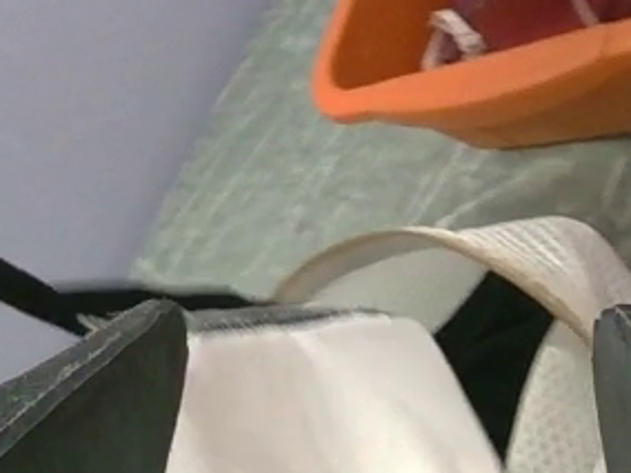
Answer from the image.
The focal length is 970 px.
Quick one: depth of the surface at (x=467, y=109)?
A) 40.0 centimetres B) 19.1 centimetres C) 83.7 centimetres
A)
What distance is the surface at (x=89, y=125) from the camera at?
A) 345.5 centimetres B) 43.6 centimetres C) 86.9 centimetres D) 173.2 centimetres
C)
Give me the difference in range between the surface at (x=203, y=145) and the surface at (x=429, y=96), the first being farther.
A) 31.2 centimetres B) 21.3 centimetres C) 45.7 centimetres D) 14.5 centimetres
C)
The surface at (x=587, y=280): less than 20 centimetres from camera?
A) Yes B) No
B)
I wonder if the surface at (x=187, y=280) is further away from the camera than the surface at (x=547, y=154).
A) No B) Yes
B)
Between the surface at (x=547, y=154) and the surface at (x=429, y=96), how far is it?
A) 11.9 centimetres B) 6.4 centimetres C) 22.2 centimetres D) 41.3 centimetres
A)
